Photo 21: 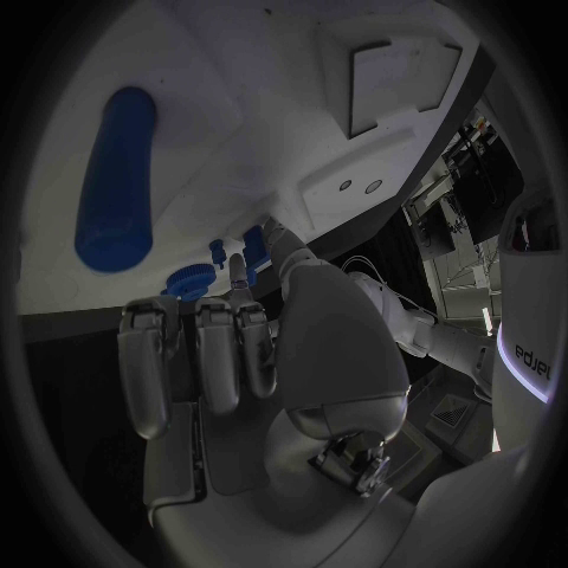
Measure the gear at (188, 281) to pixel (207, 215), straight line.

82 millimetres.

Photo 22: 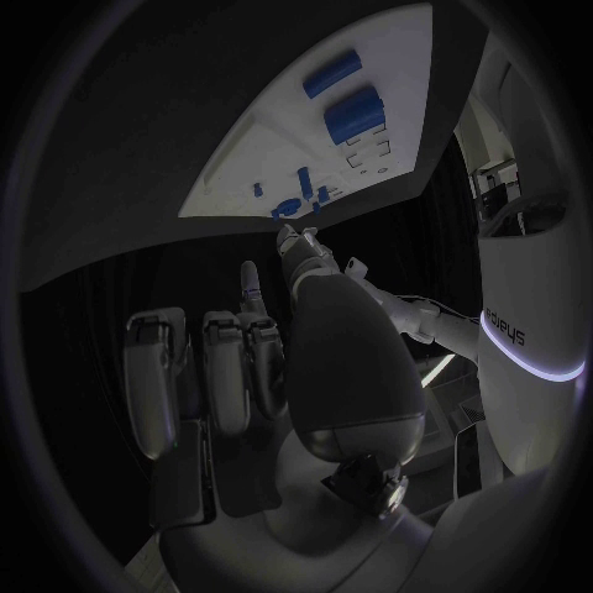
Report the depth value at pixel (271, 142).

150 millimetres.

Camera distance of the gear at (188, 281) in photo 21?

160 millimetres.

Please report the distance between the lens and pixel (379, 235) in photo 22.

1043 millimetres.

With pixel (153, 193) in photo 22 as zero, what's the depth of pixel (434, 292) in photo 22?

876 millimetres.

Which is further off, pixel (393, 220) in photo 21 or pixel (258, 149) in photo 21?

Pixel (393, 220) in photo 21.

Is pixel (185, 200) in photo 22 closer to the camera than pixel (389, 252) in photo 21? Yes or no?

Yes.

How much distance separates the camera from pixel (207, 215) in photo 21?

106 millimetres.

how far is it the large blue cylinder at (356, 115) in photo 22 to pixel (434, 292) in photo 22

1430 millimetres.

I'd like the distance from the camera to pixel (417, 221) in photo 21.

1041 millimetres.

